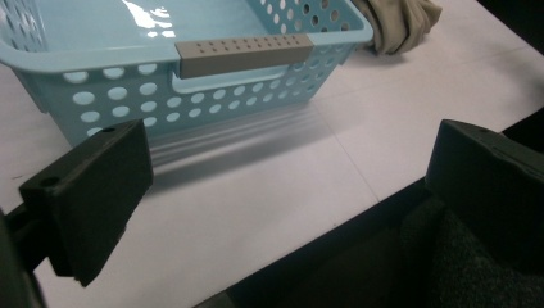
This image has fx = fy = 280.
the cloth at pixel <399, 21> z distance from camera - 304 mm
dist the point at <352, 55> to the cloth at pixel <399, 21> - 60 mm
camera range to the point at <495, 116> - 361 mm
